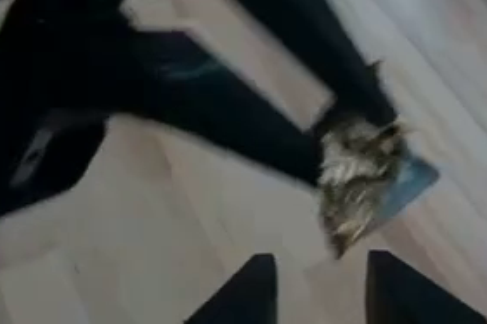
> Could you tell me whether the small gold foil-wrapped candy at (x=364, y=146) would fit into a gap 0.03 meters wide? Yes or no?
Yes.
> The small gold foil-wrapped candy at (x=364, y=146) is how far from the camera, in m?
Close to 0.128 meters.
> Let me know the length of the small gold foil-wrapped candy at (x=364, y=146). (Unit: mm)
Approximately 26 millimeters.
